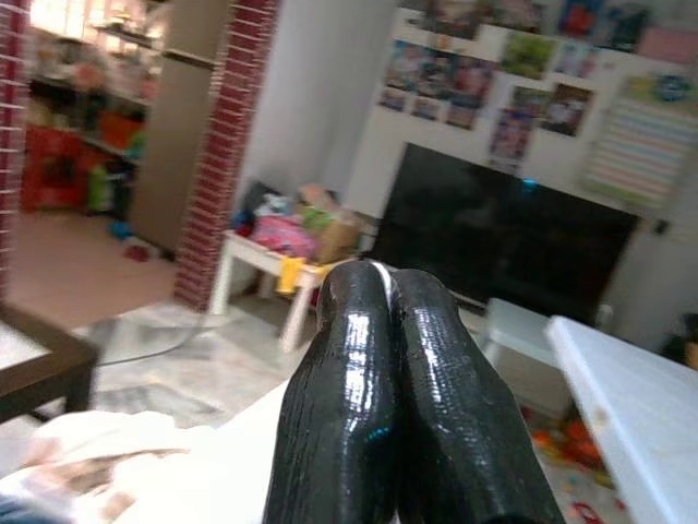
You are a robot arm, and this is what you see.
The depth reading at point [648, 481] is 51.3 cm.
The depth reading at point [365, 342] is 6.7 cm.
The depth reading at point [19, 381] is 76.3 cm.
